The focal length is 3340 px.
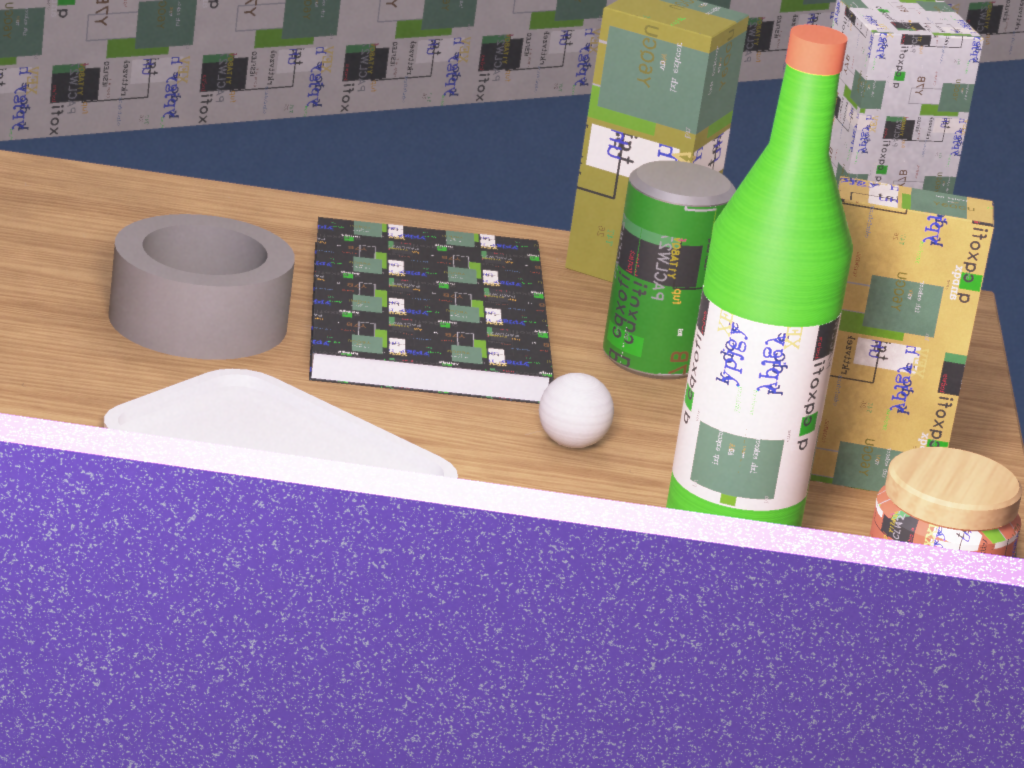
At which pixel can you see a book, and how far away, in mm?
(429, 311), 2059 mm

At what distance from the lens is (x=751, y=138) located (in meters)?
5.246

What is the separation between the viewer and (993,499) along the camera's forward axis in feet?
5.520

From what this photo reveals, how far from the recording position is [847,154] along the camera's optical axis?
210.5 centimetres

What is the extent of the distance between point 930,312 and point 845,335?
0.050 m

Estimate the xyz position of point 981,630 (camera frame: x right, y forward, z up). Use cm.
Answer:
(15.7, 111.4, -8.2)

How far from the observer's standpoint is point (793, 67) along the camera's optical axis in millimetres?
1743

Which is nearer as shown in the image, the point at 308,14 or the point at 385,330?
the point at 385,330

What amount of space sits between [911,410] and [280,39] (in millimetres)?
3164

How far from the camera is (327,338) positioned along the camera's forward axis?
6.570ft

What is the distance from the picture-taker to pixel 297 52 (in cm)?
501.9

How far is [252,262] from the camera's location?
2057mm

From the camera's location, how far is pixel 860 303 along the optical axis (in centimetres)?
190.6

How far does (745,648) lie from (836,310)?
0.687 metres

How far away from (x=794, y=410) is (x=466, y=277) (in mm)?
373

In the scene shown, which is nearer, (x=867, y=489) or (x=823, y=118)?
(x=823, y=118)

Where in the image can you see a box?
(651, 109)

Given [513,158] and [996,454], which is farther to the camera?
[513,158]

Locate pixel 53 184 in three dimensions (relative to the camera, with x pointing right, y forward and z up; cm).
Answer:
(-30.4, 221.5, 13.2)
